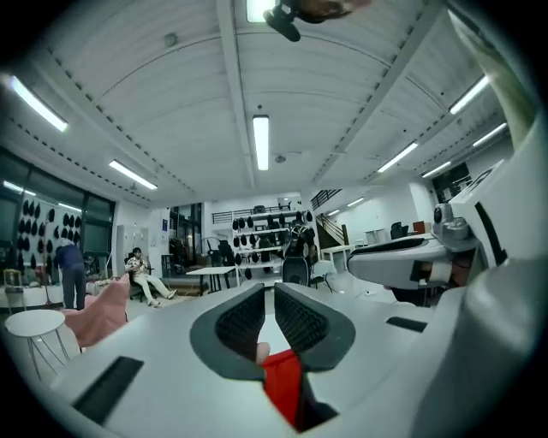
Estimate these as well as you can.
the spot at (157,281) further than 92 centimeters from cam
Yes.
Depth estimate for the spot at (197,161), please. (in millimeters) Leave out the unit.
2323
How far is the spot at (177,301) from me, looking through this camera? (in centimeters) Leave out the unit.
218.6
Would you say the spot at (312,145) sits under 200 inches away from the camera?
Yes.
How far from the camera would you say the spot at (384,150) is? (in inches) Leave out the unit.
92.4
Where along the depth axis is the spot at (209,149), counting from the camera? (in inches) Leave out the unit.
81.6
